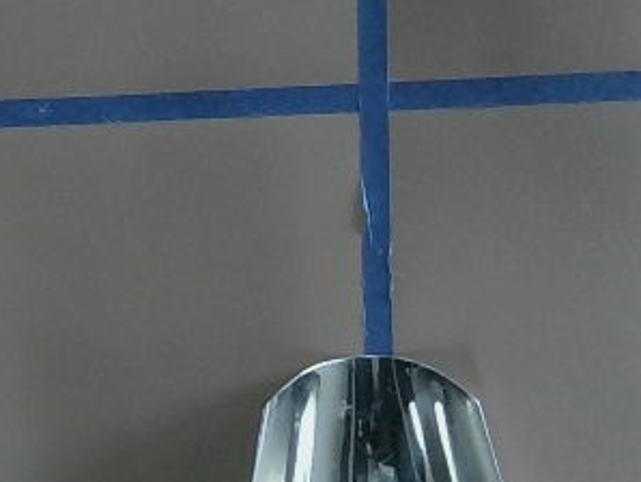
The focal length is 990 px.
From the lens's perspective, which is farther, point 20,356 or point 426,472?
point 20,356

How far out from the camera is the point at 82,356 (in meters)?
0.35

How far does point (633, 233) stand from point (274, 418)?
0.14m

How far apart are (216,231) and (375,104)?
71 millimetres

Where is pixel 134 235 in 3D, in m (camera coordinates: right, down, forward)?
(-0.067, -0.002, 0.353)

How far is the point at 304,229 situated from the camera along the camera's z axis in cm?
34.9

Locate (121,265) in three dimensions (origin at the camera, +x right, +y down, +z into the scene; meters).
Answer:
(-0.071, 0.009, 0.353)

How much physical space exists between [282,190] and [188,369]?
0.235 ft

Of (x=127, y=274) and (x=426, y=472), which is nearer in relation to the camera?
(x=426, y=472)

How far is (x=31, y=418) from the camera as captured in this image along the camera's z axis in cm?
35.4

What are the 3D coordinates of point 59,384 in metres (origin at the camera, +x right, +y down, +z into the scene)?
(-0.094, 0.052, 0.354)

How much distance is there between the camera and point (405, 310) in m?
0.35

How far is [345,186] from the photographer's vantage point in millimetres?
348

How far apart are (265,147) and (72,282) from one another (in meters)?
0.09

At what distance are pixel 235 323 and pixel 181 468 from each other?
0.06 metres

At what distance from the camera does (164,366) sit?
35.1 centimetres

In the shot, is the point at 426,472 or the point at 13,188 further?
the point at 13,188

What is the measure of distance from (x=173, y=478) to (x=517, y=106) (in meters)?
0.18

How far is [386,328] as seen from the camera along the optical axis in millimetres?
346

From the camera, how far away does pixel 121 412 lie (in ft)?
1.15

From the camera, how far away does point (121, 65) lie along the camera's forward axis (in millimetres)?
354
